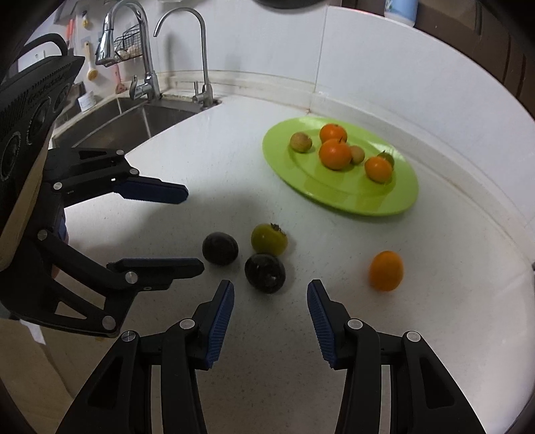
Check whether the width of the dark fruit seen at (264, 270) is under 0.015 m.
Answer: Nope
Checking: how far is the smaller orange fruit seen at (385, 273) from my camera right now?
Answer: 0.143 m
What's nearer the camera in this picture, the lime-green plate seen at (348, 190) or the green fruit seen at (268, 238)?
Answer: The green fruit
